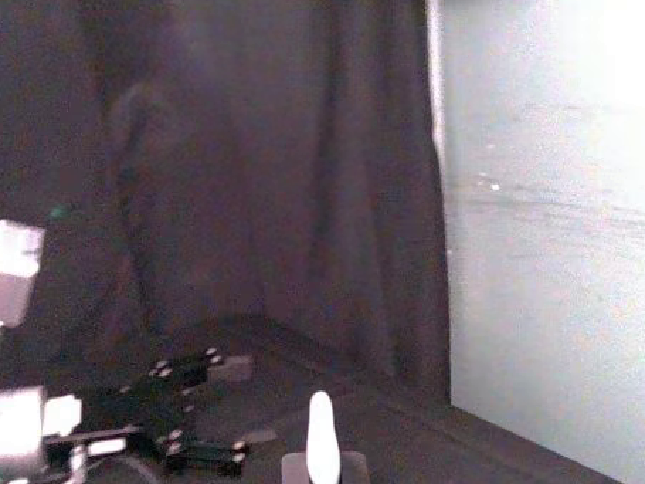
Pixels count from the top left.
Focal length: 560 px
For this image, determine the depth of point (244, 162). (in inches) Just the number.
33.8
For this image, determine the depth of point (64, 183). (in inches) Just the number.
29.2
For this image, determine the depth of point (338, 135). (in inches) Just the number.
34.8
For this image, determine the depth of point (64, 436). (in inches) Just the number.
13.7
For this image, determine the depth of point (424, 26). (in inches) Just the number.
34.4
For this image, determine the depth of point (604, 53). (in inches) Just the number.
27.6
